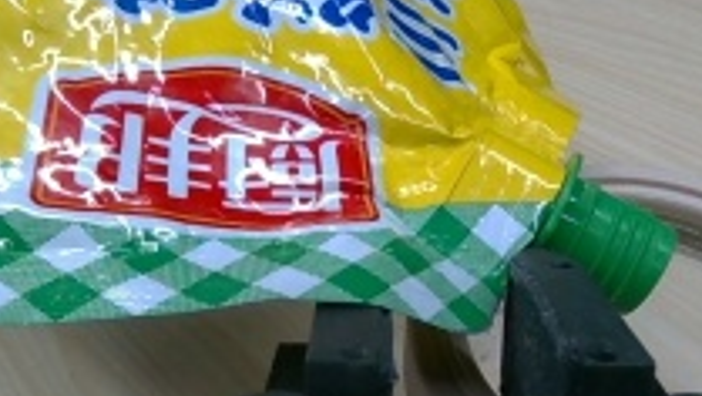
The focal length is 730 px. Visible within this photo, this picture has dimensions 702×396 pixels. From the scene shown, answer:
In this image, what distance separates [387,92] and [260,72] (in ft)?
0.052

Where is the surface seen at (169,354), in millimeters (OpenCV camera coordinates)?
(-58, 50, 233)

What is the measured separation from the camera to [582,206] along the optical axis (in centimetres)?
9.6

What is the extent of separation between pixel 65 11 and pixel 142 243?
0.030 meters

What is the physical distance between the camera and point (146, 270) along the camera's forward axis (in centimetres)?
8.2

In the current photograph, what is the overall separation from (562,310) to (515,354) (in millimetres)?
11

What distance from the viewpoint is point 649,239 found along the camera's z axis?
9.6 cm

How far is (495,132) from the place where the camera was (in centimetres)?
9.7

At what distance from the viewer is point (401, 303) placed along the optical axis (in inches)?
3.41

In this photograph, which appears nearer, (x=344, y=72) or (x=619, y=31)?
(x=344, y=72)

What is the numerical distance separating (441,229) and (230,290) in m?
0.027

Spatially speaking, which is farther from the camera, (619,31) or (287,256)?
(619,31)

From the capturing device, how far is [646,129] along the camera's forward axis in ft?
1.016

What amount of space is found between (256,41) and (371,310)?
0.116ft

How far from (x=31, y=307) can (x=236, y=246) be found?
0.89 inches

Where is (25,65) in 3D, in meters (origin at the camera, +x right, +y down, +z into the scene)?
(-0.038, -0.015, 0.088)

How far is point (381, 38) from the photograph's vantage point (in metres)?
0.094

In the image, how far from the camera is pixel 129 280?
3.22 inches

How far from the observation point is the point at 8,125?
0.085m

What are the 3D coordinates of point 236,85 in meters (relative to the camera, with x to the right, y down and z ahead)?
(-0.014, -0.013, 0.089)
